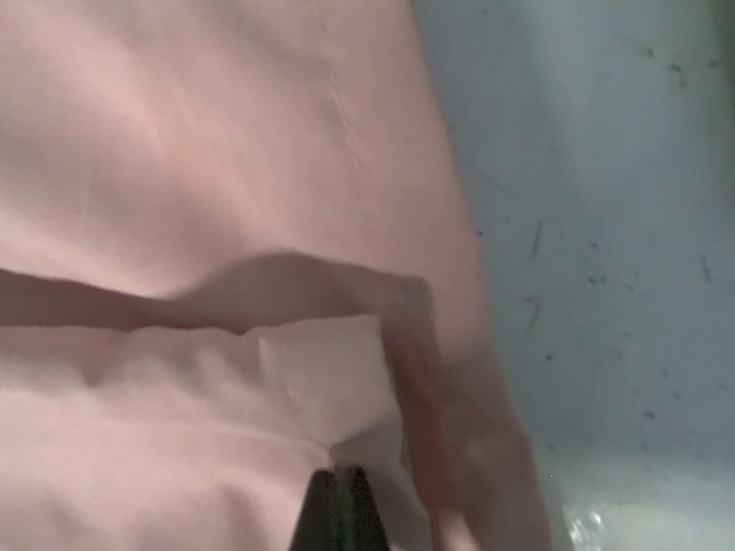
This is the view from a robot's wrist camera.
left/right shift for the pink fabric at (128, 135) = 4 centimeters to the left
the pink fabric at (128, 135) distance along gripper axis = 4 centimeters
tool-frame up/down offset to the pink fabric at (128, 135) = 5 centimeters up
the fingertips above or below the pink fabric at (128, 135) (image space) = below
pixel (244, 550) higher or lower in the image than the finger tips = lower
